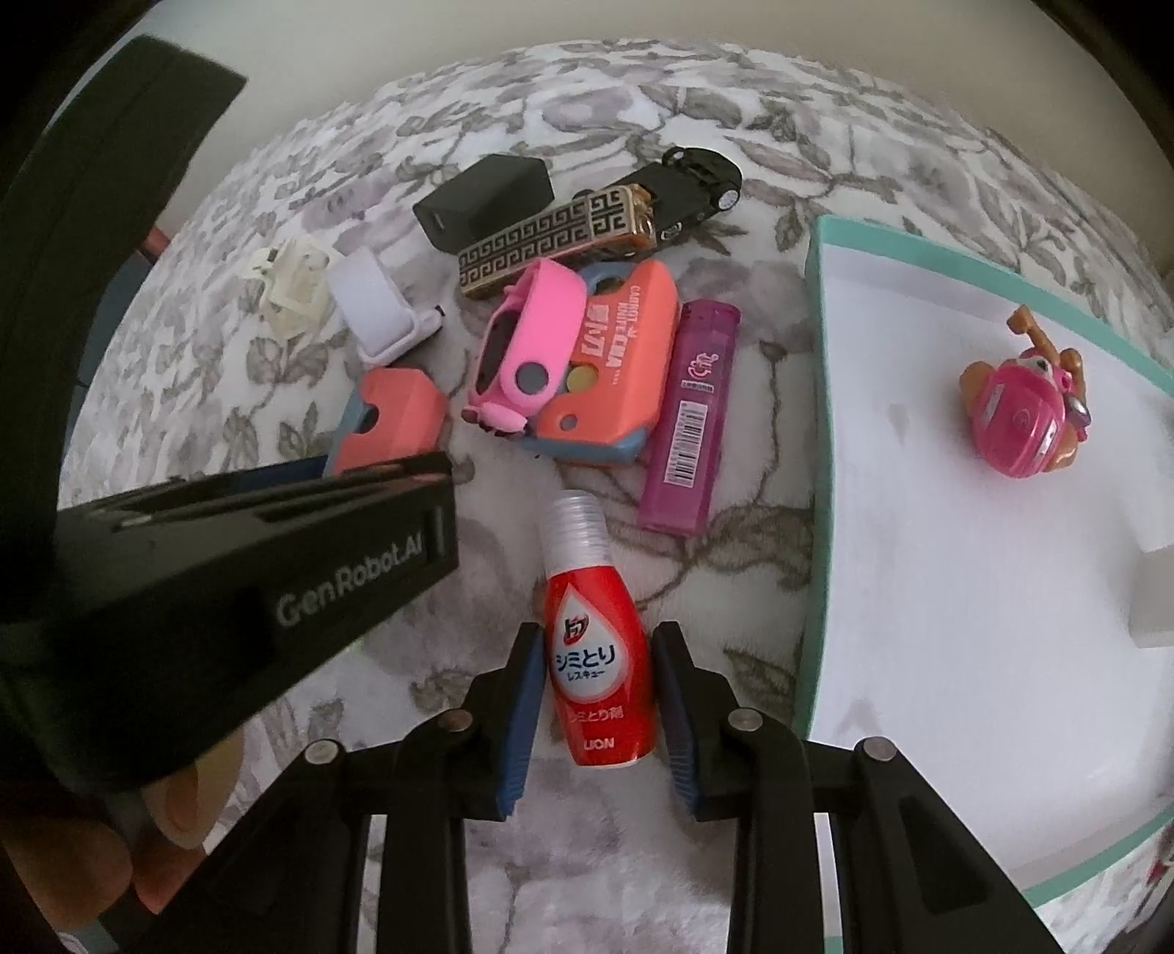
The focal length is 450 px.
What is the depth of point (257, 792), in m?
0.130
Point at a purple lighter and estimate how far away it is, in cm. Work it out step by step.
Pixel: (687, 435)
Opposite edges: (661, 412), (724, 422)
Span in the image = sqrt((724 - 661)^2 + (422 - 412)^2) = 64 px
Actual span ≈ 1.9 cm
Depth = focal length * actual span / span in the image = 450 * 1.9 / 64 = 13.4 cm
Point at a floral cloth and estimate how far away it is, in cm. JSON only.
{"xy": [596, 862], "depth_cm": 10.9}
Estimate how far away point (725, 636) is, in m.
0.121
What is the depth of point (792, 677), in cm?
11.4
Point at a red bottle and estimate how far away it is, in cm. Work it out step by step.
Pixel: (596, 643)
Opposite edges: (546, 634), (639, 622)
Span in the image = sqrt((639 - 546)^2 + (634 - 622)^2) = 94 px
Actual span ≈ 2.4 cm
Depth = focal length * actual span / span in the image = 450 * 2.4 / 94 = 11.5 cm
